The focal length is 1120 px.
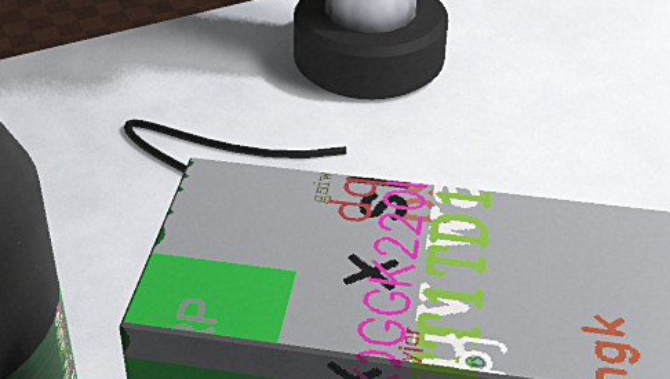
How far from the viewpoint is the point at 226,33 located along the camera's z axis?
2.239ft

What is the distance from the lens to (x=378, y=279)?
23.9 cm

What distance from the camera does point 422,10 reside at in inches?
25.16

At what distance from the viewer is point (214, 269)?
24.0 centimetres

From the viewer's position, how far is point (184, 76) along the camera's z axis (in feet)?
2.119

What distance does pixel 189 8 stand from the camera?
2.481 meters

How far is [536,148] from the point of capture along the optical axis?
59.9 centimetres

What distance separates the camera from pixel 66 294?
50.8 cm

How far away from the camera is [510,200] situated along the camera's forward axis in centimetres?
26.0
